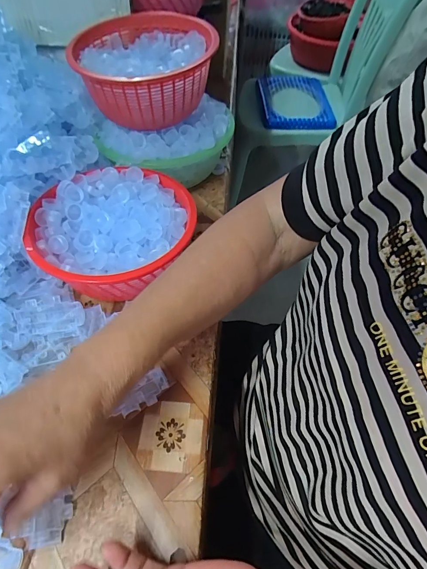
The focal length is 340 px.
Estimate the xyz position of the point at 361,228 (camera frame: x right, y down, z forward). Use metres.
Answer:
(0.098, -0.036, 0.236)

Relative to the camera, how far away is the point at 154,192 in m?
0.391

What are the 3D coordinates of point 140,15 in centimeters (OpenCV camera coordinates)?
(-10.5, -37.2, 50.1)

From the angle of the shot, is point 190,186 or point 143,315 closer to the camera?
point 143,315

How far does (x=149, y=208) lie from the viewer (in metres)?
0.382

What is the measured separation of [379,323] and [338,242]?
0.076 m

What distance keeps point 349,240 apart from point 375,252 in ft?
0.098

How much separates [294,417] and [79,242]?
291 mm

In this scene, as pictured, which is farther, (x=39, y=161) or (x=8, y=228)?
(x=39, y=161)

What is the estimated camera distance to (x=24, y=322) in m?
0.334

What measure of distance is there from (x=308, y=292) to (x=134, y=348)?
15.7cm

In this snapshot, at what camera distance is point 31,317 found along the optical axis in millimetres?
340

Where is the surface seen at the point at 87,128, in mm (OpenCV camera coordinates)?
(-175, -211, 471)

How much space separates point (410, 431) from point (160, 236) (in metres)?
0.284

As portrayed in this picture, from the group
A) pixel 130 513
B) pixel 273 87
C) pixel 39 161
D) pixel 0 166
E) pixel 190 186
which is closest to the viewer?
pixel 130 513

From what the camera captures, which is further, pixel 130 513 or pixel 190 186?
pixel 190 186

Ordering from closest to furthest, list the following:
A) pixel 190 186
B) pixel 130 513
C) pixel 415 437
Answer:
pixel 415 437
pixel 130 513
pixel 190 186

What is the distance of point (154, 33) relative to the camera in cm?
50.4

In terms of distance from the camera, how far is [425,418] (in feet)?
0.563

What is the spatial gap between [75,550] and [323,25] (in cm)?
189.0

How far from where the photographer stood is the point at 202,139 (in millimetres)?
475

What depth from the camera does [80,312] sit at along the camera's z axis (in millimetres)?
333

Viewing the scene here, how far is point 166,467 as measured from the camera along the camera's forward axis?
0.279 meters
